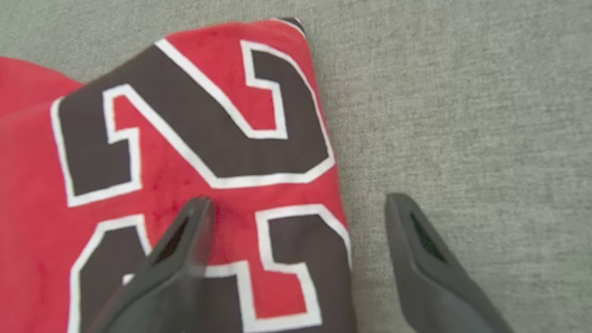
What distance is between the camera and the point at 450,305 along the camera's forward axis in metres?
0.076

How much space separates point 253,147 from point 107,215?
42 mm

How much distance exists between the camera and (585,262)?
10.0cm

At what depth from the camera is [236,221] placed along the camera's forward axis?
0.099 meters

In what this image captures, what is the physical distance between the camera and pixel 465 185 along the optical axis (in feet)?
0.381

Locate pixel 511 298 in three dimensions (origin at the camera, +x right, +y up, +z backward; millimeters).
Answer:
(52, -32, -103)

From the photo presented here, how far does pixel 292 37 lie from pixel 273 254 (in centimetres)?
7.1

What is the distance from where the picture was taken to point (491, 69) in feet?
0.418

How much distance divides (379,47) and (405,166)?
0.045 m

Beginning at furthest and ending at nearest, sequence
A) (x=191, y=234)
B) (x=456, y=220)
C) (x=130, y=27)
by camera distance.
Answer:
1. (x=130, y=27)
2. (x=456, y=220)
3. (x=191, y=234)

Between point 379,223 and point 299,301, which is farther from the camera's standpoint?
point 379,223

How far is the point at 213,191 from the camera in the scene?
0.334 feet

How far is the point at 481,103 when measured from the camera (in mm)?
124

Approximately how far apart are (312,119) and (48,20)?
195 millimetres

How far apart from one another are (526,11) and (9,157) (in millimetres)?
167

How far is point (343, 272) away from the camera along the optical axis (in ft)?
0.328

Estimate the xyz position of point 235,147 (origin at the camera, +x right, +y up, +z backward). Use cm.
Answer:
(-1.5, 0.4, -10.5)

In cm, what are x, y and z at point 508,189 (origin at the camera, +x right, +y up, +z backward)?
(5.5, -0.6, -11.2)

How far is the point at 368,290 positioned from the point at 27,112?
11.7 cm

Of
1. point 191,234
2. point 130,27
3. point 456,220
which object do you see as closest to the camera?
point 191,234

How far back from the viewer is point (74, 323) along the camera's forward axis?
107 millimetres

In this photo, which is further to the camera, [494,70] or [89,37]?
[89,37]

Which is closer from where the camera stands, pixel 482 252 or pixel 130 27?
pixel 482 252
